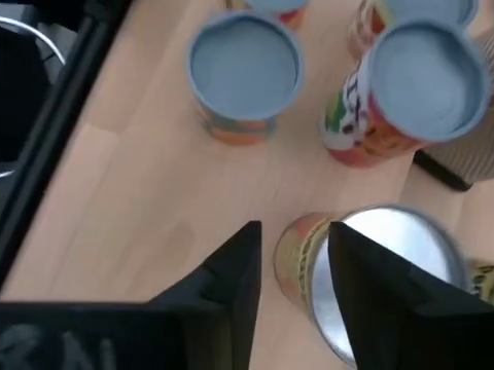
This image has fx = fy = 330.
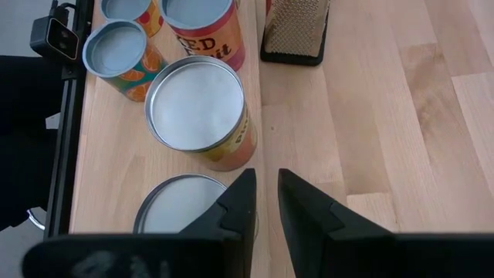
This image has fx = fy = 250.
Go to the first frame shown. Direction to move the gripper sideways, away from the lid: left.
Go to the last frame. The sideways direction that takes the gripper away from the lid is right.
